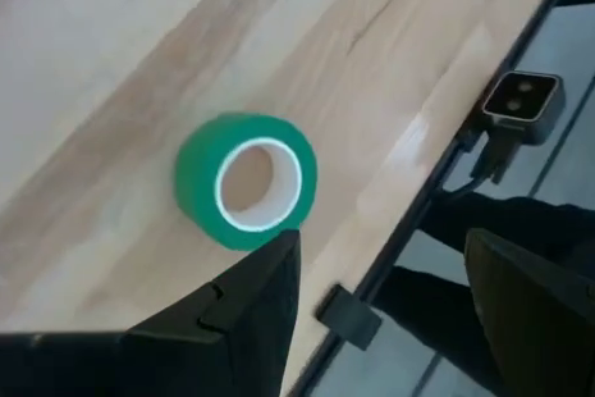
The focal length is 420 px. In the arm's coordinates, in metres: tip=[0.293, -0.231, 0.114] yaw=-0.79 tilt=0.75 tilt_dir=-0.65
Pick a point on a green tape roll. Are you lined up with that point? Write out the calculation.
Green tape roll: pixel (242, 229)
Where the gripper would land if lowered vertically: (227, 178)
Offset right in the image ≈ 0.004 m
Offset up in the image ≈ -0.023 m
Image right, in the arm's axes = (cos(yaw), sin(yaw)) = (cos(-0.79), sin(-0.79)) = (0.704, -0.710)
Image up, in the arm's axes = (-sin(yaw), cos(yaw)) = (0.710, 0.704)
Move = offset right × image right + offset up × image up = 0.004 × (0.704, -0.710) + (-0.023) × (0.710, 0.704) = (-0.014, -0.019) m
Target = tip + move = (0.293, -0.231) + (-0.014, -0.019) = (0.279, -0.250) m
Distance to move = √((-0.014)² + (-0.019)²) = 0.024 m
Lined up (within 0.02 m)? 0.024 ≥ 0.02, so no
